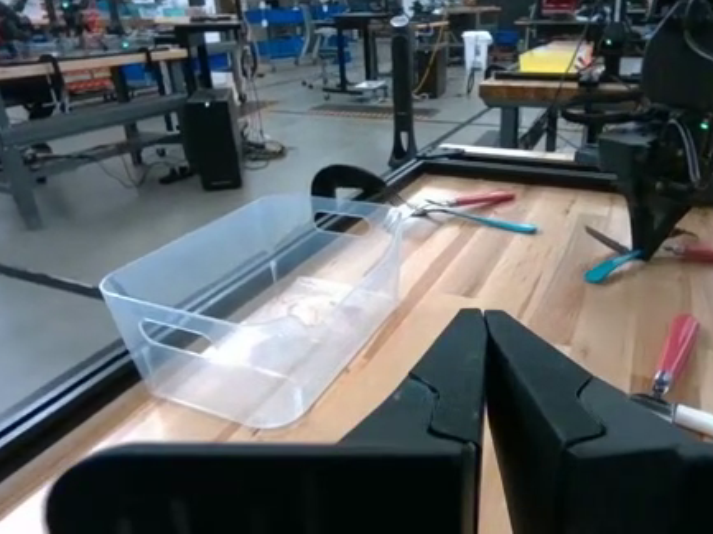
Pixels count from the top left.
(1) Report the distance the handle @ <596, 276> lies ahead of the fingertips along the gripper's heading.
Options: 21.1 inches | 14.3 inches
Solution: 14.3 inches
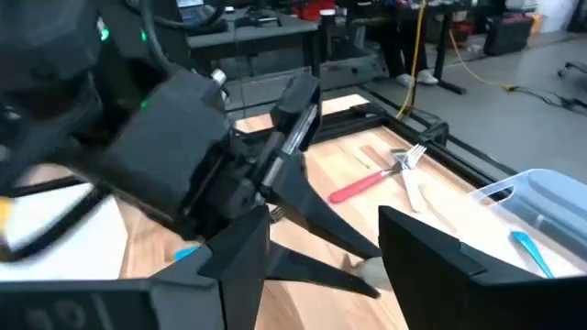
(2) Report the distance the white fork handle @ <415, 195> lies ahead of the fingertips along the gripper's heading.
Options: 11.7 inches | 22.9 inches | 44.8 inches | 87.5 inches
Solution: 11.7 inches
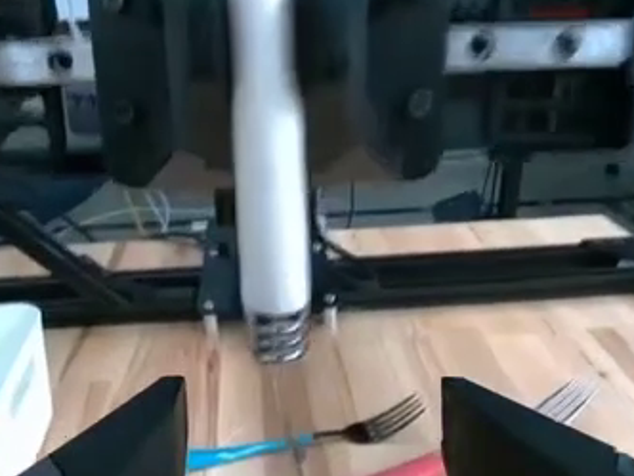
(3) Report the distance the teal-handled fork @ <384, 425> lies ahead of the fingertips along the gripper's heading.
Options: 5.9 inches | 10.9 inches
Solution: 10.9 inches
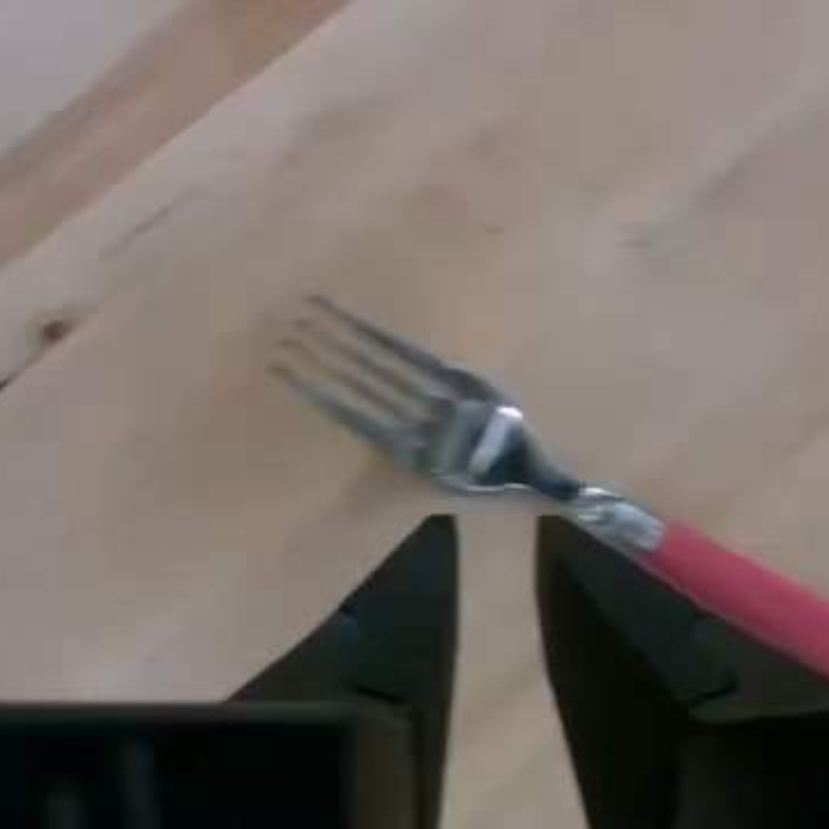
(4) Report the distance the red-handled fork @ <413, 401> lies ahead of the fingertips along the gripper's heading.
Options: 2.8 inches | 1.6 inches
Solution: 2.8 inches
